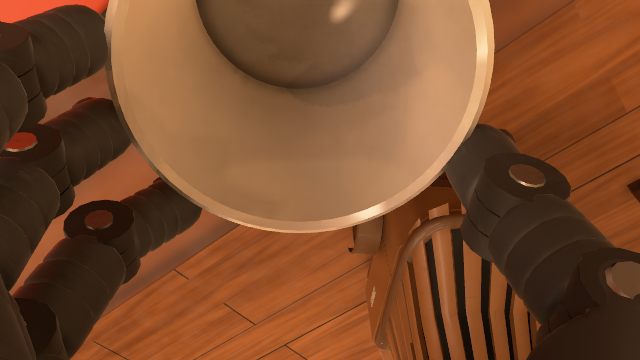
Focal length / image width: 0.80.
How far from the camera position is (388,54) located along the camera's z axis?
19.6cm

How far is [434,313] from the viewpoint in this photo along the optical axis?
94.0cm

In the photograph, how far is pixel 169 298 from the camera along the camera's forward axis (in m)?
1.42

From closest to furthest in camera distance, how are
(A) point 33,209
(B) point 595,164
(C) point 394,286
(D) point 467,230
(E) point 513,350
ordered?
(A) point 33,209, (D) point 467,230, (E) point 513,350, (C) point 394,286, (B) point 595,164

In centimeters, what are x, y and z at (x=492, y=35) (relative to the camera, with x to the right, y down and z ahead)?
(3.9, -3.3, 11.6)

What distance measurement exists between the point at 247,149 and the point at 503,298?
2.879ft

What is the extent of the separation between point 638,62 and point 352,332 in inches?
40.12

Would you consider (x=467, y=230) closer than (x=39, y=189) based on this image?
No

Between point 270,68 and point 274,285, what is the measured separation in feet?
4.07

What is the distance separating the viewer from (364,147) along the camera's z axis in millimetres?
166

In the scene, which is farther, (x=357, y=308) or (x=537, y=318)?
(x=357, y=308)

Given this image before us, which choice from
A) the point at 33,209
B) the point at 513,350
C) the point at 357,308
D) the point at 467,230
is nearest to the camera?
the point at 33,209

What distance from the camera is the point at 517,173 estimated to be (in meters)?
0.12

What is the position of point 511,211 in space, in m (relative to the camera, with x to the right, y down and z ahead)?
(0.041, 0.007, 0.109)

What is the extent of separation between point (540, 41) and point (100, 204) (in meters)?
1.04

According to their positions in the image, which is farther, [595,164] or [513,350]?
[595,164]

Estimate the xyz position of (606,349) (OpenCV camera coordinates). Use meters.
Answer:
(0.043, 0.025, 0.077)

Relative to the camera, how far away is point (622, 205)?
50.34 inches

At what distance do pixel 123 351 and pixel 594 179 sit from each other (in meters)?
1.39

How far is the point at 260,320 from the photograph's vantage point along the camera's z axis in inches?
58.64

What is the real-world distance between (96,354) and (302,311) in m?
0.65

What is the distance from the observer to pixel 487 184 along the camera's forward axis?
11.3 cm

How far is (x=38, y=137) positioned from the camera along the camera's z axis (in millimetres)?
109
